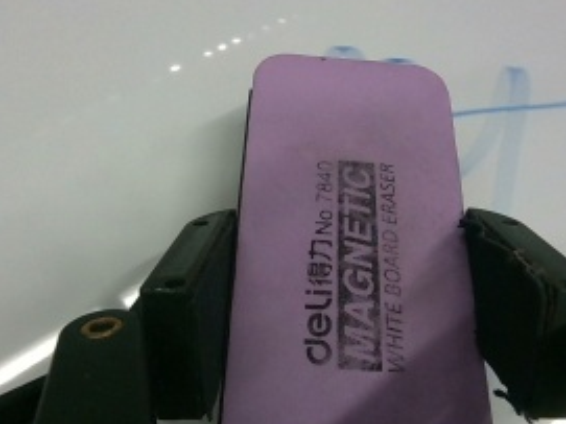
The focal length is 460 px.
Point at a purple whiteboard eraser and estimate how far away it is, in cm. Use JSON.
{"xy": [358, 387], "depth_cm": 7.7}
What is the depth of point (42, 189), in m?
0.126
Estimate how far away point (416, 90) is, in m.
0.103
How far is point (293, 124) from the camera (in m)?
0.096
